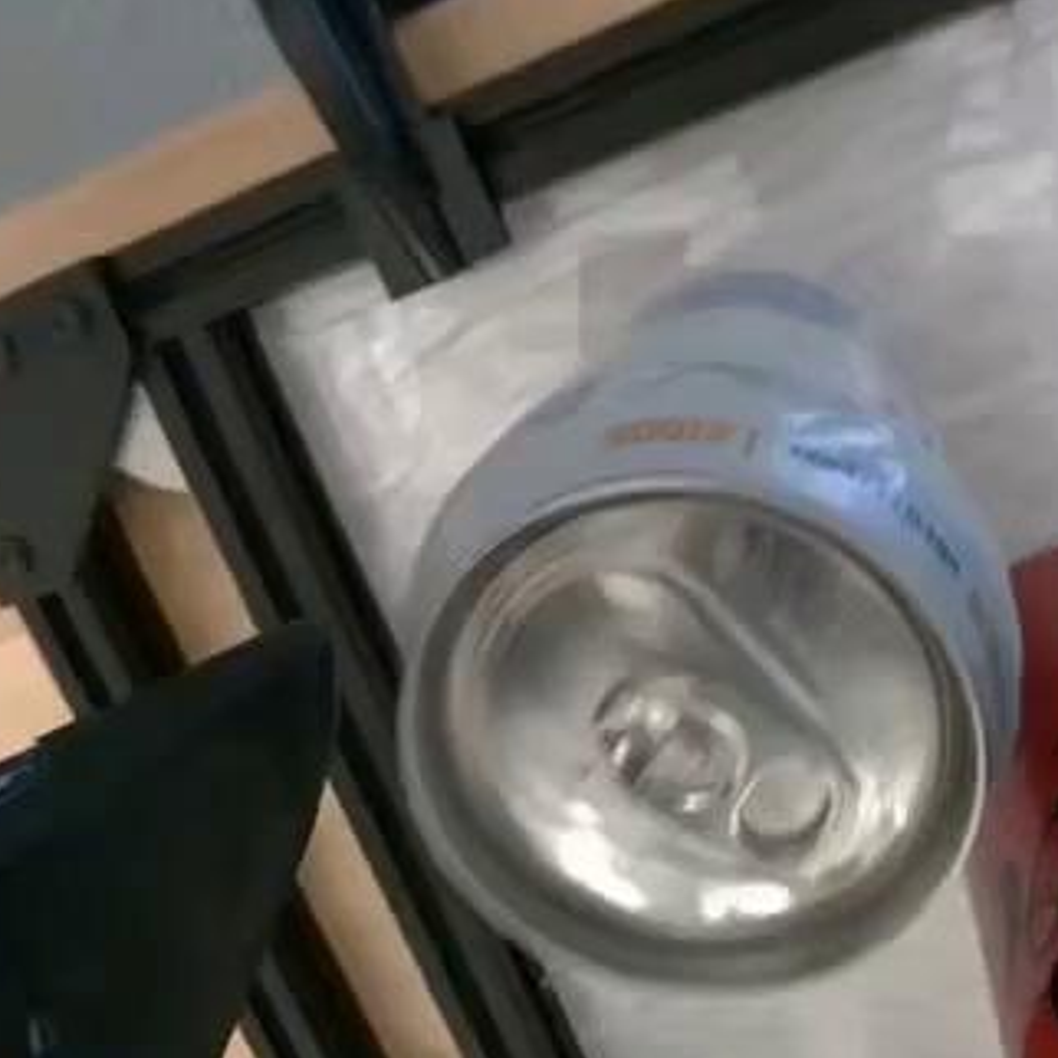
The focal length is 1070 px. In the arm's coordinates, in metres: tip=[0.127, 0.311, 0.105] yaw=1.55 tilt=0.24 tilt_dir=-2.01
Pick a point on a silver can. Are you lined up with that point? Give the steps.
Silver can: pixel (701, 662)
Going straight down, the gripper lands at: (686, 676)
Gap right in the image ≈ 0.002 m
Gap up in the image ≈ 0.004 m
Image right, in the arm's axes = (cos(yaw), sin(yaw)) = (cos(1.55), sin(1.55)) = (0.021, 1.000)
Image up, in the arm's axes = (-sin(yaw), cos(yaw)) = (-1.000, 0.021)
Move = gap right × image right + gap up × image up = 0.002 × (0.021, 1.000) + 0.004 × (-1.000, 0.021) = (-0.004, 0.002) m
New position = tip + move = (0.127, 0.311) + (-0.004, 0.002) = (0.123, 0.313) m
Length of the move = √((-0.004)² + 0.002²) = 0.004 m
Lined up (within 0.02 m)? 0.004 < 0.02, so yes
